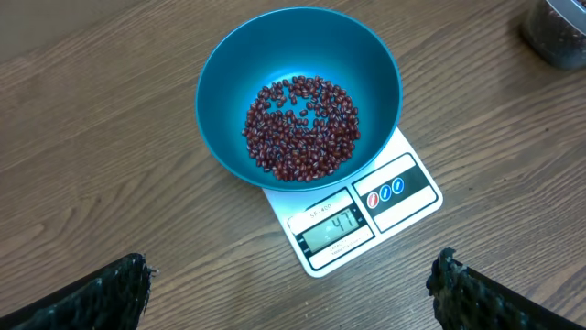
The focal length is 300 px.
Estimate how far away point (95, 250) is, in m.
0.319
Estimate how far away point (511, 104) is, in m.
0.327
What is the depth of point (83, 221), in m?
0.331
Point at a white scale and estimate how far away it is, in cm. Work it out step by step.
Pixel: (339, 219)
Edge pixels: (287, 236), (422, 165)
Size in pixels = sqrt((422 - 287)**2 + (236 - 165)**2) = 153 px
Real size ~ 15.1 cm
Distance from the camera = focal length * real size / size in pixels = 300 * 15.1 / 153 = 29.6 cm
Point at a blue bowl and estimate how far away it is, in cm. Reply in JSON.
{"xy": [308, 41], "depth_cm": 29.1}
